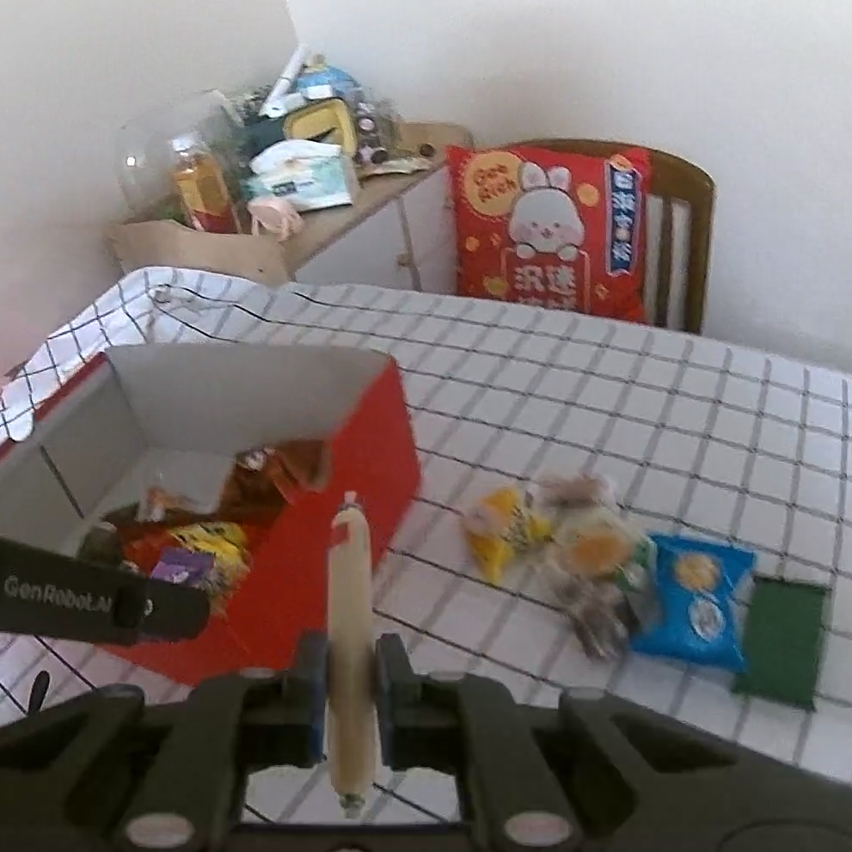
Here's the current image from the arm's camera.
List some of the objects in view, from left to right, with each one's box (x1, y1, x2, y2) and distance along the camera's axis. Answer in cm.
- yellow snack packet: [171, 522, 248, 549]; 39.1 cm
- tissue packet: [243, 140, 359, 213]; 85.1 cm
- red snack bag: [448, 145, 651, 322]; 97.1 cm
- yellow snack packet: [463, 486, 552, 584]; 36.7 cm
- wooden chair: [519, 138, 714, 334]; 86.3 cm
- blue snack packet: [630, 534, 756, 671]; 30.2 cm
- dark green packet: [733, 578, 829, 711]; 28.6 cm

